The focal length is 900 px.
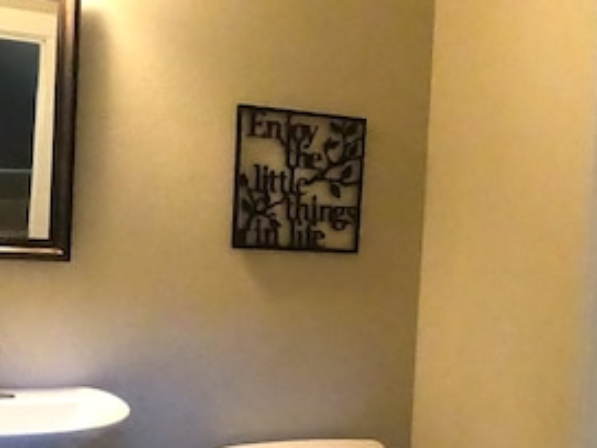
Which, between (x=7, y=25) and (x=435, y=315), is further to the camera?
(x=435, y=315)

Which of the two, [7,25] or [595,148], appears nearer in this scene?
[595,148]

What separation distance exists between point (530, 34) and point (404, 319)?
0.87 metres

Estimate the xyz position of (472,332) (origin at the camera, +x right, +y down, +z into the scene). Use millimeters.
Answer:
(468, 291, 2364)

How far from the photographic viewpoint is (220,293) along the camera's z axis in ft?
7.70

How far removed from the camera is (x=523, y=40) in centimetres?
223

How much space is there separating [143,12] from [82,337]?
0.81m

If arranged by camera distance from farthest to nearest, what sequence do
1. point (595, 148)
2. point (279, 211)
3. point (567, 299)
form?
point (279, 211) → point (567, 299) → point (595, 148)

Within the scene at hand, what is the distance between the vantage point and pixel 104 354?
222cm

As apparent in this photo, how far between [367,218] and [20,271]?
0.94 metres

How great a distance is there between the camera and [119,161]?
7.34ft

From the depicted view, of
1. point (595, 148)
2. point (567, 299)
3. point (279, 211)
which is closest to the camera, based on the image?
point (595, 148)

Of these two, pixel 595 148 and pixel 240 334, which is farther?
pixel 240 334

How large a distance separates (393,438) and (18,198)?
1226 millimetres

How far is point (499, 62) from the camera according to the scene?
232 cm

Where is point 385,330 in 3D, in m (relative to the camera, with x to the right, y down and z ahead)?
(0.25, 0.31, 2.55)

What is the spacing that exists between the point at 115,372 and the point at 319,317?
0.57 m

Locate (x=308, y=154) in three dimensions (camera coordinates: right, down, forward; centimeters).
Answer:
(3, -18, 244)

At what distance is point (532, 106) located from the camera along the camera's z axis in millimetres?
2181

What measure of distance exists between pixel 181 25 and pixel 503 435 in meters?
1.31

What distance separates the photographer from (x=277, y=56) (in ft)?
7.93

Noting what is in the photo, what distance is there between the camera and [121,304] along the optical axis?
2.24m

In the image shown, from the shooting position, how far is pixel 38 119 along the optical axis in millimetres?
2151
